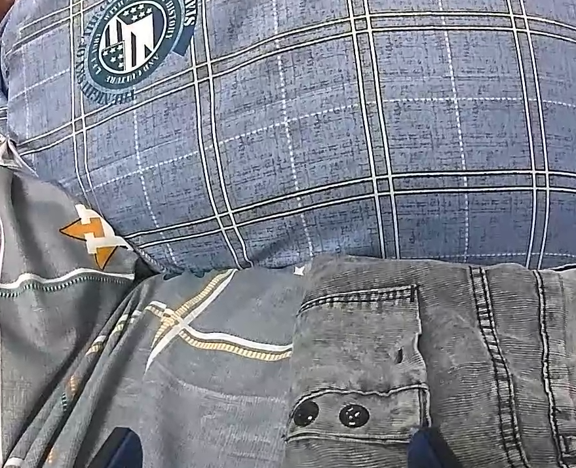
quick check: the large blue plaid pillow near x=379, y=99 or the surface at x=7, y=72 closer to cam?
Answer: large blue plaid pillow near x=379, y=99
What's the depth to the surface at x=417, y=332? (Unit: metres) Round it.
Answer: 0.23
I need the actual distance from the large blue plaid pillow near x=379, y=99 to the surface at x=502, y=246, not the on-screen one. (Unit: metres) Round it.
Answer: 0.19
What's the range from the camera to the surface at x=373, y=387? (Unit: metres) Round it.
Answer: 0.20
Range to the surface at x=261, y=167? (Unit: metres) Round it.
Answer: 0.39
Tell me the distance from the viewpoint to the surface at x=239, y=356. (Unit: metres) Round it.
Answer: 0.30
Estimate the distance that separates the surface at x=204, y=88 and the surface at x=373, y=387. (Unit: metres) Round it.
Answer: 0.33
From the surface at x=7, y=72, how far is the surface at x=239, y=356? (Unit: metres) Round it.
Answer: 0.51
